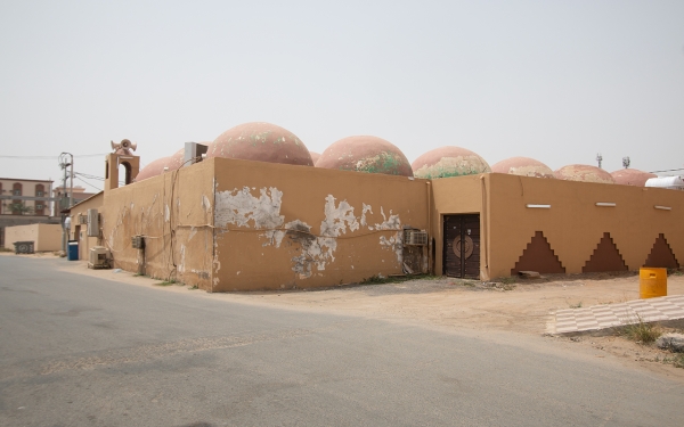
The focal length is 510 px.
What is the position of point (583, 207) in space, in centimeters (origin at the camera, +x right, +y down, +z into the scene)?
(748, -18, 1592)

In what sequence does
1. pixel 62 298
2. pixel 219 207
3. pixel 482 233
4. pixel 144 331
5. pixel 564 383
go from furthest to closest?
pixel 482 233
pixel 219 207
pixel 62 298
pixel 144 331
pixel 564 383

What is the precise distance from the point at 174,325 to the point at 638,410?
557cm

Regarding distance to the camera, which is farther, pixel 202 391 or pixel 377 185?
pixel 377 185

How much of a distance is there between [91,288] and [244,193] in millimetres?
4056

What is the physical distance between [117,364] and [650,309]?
7.58 metres

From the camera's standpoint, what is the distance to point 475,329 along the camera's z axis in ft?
25.4

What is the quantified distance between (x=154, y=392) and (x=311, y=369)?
1.47 meters

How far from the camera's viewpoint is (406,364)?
17.4 ft

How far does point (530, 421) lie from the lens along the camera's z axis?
382 cm

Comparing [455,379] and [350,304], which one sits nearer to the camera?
[455,379]

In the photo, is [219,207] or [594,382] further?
[219,207]

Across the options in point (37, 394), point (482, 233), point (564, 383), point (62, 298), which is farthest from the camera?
point (482, 233)

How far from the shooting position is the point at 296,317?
8.23 metres

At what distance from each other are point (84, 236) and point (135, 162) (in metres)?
7.08

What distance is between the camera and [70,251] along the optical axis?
28.1 meters

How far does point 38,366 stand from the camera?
4867mm

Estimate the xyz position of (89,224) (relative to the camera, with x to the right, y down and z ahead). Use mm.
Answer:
(-10342, 467, 21031)

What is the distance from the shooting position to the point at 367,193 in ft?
46.1

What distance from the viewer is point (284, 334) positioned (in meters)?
6.66

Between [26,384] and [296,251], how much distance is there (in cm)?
850

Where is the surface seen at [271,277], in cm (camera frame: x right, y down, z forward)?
(-168, 153, 1229)

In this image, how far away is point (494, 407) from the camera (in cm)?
412
